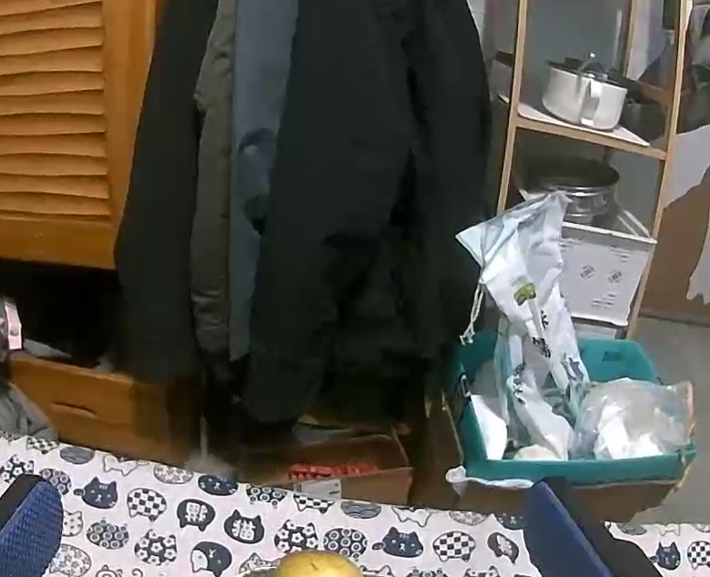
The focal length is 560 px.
Pick the nearer of the point at (620,343) and the point at (6,62).
the point at (6,62)
Order the point at (211,510) and the point at (659,343) by distance to the camera: which is closest?
the point at (211,510)
From the point at (211,510), how far is the point at (532,475)?
0.396 m
What is the distance between the camera and the point at (532,475)?
0.655 m
Check whether the distance from the camera to the point at (238,390) is below 1 m. (Y/N)
Y
Measure the point at (238,390) to the point at (620,343), straight line.
0.639 m
Work out how far the point at (615,251) is from the camera's viewpoint.
0.861 m
